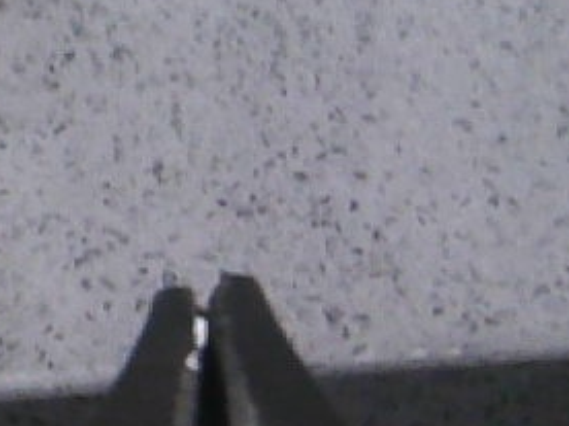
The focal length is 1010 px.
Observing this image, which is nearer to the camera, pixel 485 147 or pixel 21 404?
pixel 21 404

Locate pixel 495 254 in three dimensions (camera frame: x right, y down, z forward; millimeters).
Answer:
(35, 6, 175)

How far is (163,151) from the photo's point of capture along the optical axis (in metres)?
0.187

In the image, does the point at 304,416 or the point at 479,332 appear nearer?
the point at 304,416

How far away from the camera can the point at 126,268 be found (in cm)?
16.7

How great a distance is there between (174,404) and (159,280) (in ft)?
0.258

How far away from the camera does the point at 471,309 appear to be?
0.167 m

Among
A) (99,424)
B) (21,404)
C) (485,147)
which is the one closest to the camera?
(99,424)

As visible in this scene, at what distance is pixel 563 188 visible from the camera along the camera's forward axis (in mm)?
186

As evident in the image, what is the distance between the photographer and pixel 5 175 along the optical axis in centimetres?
17.9

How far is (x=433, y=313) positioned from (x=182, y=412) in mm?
85

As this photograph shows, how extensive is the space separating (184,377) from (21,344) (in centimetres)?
7.1

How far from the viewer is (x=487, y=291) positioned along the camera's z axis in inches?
6.66

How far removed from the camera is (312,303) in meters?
0.165

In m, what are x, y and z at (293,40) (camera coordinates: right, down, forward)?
(0.002, -0.036, 0.212)

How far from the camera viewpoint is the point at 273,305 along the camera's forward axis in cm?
16.4

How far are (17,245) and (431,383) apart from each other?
0.229 feet

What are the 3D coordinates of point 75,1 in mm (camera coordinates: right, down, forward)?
(-46, -46, 218)

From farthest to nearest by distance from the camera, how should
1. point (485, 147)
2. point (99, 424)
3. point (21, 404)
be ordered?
1. point (485, 147)
2. point (21, 404)
3. point (99, 424)

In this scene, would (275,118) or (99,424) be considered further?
(275,118)

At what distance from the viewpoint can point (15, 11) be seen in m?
0.213

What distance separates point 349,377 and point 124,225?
45 mm
